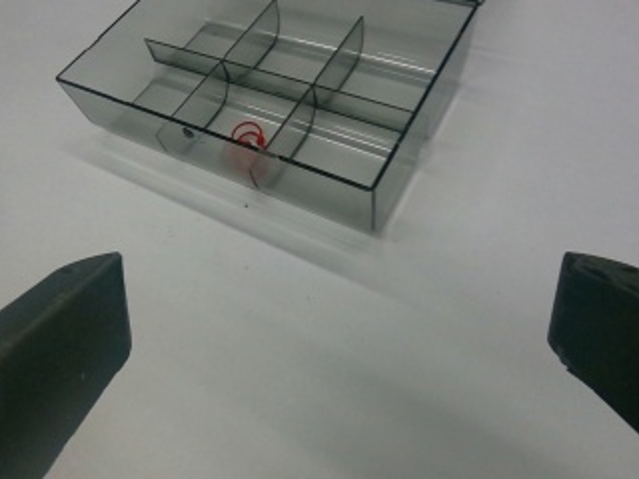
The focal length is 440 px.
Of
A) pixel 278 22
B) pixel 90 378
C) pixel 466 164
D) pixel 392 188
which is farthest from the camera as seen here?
pixel 278 22

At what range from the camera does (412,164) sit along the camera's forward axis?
0.723 ft

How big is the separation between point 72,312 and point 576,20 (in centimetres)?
30.4

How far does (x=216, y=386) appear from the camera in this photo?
0.177m

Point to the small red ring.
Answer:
(248, 136)

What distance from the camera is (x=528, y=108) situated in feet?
0.761

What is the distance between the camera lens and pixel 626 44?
9.72 inches

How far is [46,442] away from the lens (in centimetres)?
6.4

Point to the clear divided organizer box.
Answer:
[392, 170]

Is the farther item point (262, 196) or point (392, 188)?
point (262, 196)

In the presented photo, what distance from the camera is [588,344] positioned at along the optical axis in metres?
0.081

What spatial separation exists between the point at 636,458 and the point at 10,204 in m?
0.311

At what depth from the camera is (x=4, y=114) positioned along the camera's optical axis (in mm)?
279

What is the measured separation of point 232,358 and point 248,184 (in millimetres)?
86

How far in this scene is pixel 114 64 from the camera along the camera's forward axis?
0.801 feet

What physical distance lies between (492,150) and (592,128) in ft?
0.165

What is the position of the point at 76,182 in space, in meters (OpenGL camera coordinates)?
(-0.139, 0.033, -0.241)

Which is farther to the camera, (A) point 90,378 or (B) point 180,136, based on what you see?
(B) point 180,136

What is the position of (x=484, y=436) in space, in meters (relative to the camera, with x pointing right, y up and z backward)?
(0.059, -0.071, -0.159)
